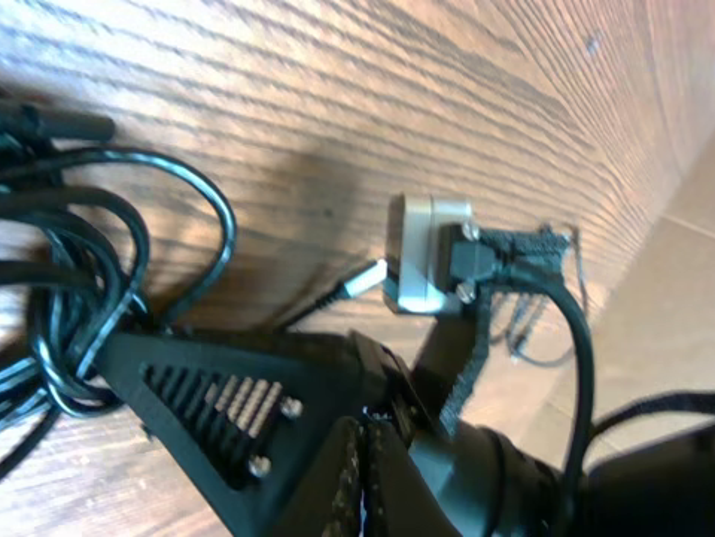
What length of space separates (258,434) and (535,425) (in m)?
0.872

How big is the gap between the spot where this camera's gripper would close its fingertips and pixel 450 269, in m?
0.067

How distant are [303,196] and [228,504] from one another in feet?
0.374

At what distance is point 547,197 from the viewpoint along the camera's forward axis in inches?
15.33

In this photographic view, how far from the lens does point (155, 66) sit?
0.439 ft

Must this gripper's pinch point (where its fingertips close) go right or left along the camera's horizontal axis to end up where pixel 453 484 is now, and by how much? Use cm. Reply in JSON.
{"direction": "right", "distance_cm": 2.8}

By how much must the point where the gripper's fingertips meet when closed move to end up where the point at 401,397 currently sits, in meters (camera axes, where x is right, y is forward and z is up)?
(0.013, 0.066, -0.009)

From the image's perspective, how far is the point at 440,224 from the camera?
15.2 cm

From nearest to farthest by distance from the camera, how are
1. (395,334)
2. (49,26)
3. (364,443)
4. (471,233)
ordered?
1. (364,443)
2. (49,26)
3. (471,233)
4. (395,334)

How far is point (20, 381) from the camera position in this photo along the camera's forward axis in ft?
0.481

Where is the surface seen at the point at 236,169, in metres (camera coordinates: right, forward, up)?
(-0.042, 0.168, 0.034)

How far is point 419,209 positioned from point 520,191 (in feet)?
0.716

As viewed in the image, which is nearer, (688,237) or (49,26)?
(49,26)

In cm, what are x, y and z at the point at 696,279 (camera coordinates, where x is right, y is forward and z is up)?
(55.5, 77.1, -1.8)

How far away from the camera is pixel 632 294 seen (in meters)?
0.820

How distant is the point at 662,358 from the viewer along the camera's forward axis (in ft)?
2.572

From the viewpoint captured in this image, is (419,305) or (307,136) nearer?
(419,305)

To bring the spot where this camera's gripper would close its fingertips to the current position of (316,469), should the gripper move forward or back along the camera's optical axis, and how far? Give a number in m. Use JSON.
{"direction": "back", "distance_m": 0.025}

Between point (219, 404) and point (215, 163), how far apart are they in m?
0.079

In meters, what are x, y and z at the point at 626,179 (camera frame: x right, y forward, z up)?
(0.301, 0.530, 0.099)

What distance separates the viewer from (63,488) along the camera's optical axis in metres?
0.184

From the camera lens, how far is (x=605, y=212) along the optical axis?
53.6 centimetres

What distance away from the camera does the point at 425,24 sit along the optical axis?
0.197 m

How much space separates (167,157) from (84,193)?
27mm

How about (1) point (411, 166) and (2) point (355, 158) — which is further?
(1) point (411, 166)

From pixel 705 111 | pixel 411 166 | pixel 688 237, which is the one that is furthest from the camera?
pixel 688 237

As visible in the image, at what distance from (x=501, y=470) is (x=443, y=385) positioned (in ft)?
0.113
